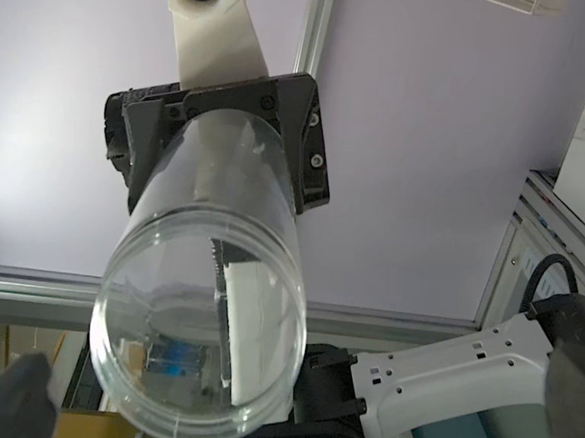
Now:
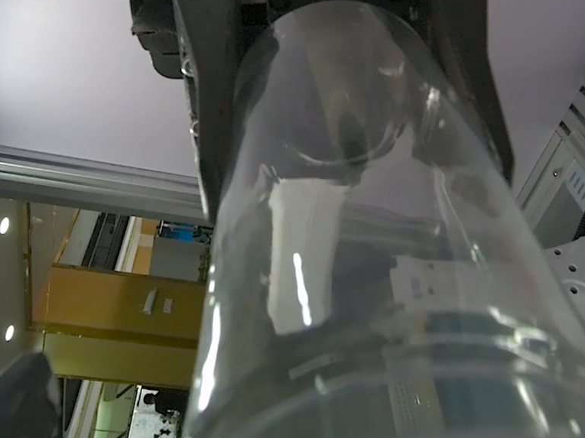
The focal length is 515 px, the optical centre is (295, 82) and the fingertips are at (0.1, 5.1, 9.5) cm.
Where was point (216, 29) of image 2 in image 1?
[146, 133]
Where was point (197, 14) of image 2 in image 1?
[136, 124]
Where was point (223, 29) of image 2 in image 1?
[150, 133]
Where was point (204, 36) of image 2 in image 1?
[139, 137]
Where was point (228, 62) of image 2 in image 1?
[151, 155]
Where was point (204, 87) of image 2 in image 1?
[135, 173]
